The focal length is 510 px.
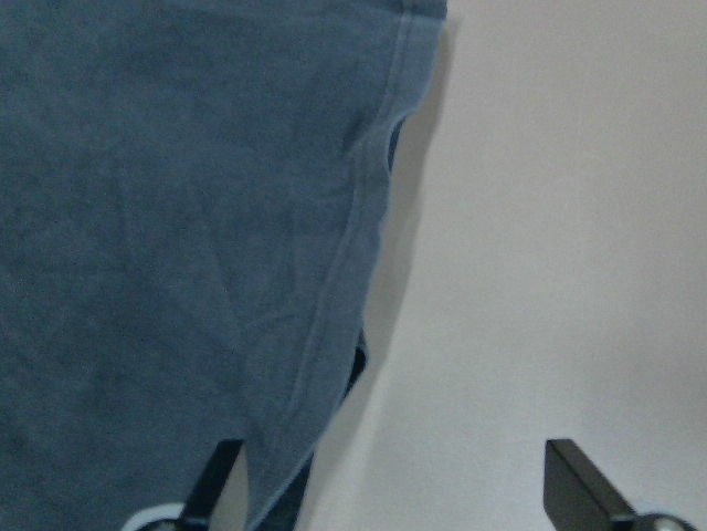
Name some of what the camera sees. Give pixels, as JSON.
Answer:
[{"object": "hem band", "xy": [344, 300]}]

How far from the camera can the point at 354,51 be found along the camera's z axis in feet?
0.939

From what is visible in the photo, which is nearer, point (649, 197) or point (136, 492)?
point (136, 492)

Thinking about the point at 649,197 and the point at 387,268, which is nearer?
the point at 387,268

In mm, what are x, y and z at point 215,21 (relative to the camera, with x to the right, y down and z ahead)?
(-78, -135, 285)

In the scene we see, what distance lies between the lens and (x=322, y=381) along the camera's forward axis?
0.222 meters

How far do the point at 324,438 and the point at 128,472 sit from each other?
8.1cm

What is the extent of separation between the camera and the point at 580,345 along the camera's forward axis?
25.4 centimetres

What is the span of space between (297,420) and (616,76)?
0.283 metres

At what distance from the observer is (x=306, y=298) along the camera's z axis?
0.240 m

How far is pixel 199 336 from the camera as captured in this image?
229mm

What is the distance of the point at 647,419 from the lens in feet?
0.786

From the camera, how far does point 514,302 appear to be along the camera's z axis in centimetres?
26.1

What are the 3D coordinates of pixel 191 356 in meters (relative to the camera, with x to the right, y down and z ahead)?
(-0.072, 0.041, 0.226)

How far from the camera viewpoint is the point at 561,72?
315 mm

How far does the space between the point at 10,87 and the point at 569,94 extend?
0.316 metres

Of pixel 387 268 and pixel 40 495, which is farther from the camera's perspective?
pixel 387 268

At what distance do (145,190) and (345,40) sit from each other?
5.41 inches
